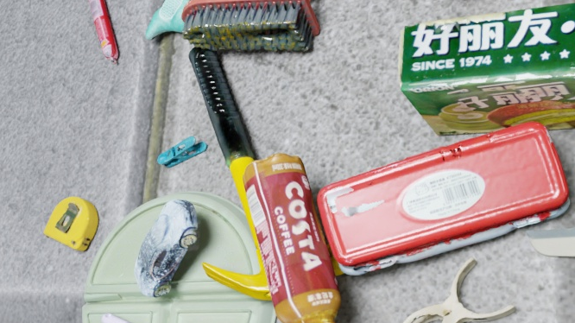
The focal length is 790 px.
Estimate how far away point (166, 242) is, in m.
0.75
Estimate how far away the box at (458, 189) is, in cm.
67.6
